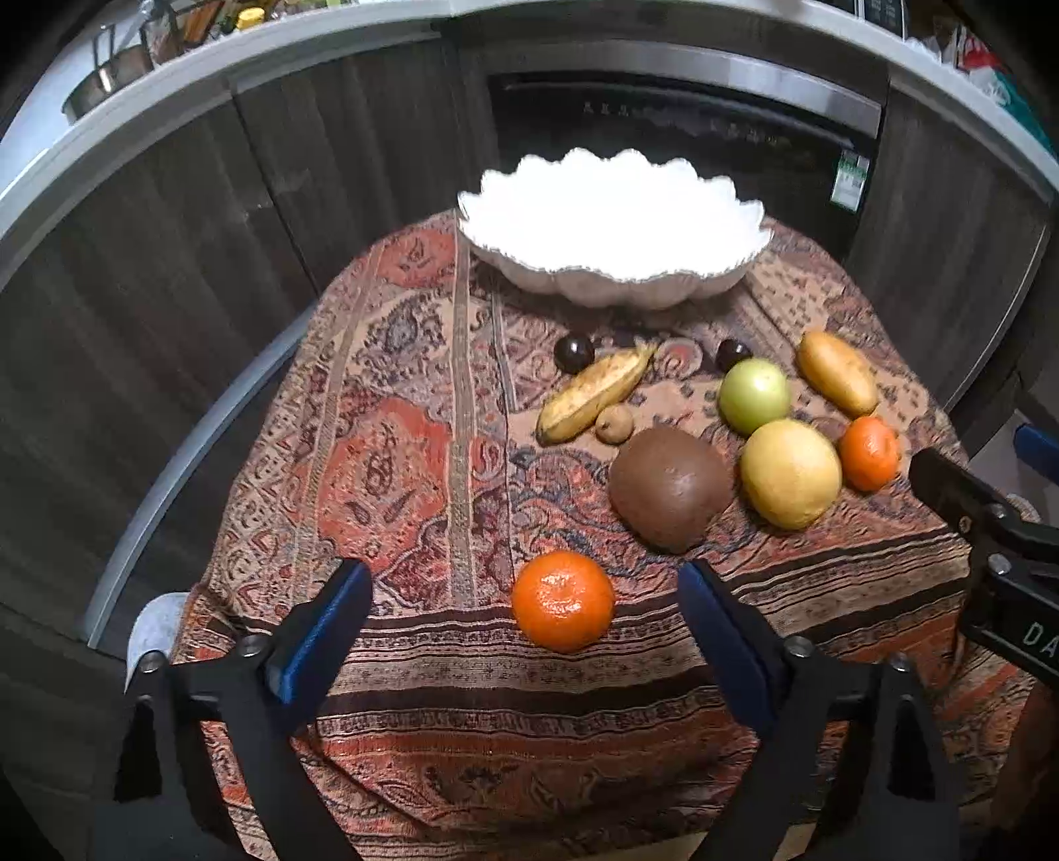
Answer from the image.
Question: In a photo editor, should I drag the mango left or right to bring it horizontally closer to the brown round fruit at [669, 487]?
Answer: left

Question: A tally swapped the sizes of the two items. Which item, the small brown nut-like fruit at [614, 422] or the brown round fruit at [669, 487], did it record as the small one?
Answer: the brown round fruit

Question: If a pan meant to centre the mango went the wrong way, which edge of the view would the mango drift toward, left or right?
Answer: right

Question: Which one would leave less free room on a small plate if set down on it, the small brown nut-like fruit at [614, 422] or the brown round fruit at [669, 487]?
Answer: the brown round fruit

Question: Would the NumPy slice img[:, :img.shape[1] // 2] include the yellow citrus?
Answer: no

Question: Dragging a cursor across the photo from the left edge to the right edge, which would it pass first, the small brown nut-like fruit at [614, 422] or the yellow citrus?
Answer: the small brown nut-like fruit

